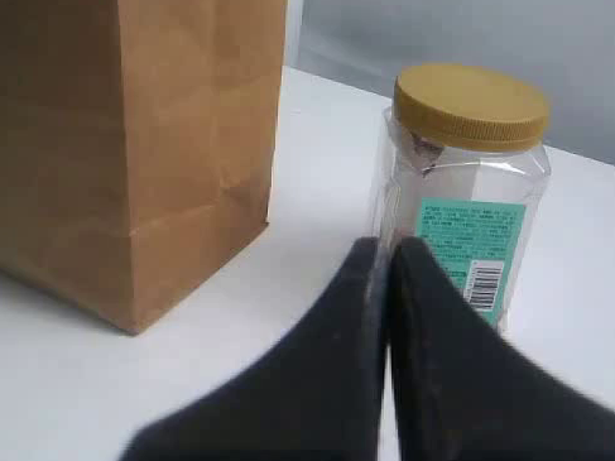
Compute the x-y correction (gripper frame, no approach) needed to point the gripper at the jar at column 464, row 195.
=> right 0.048 meters, down 0.075 meters
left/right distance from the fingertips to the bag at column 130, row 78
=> left 0.121 meters
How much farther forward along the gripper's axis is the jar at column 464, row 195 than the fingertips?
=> ~0.212 meters
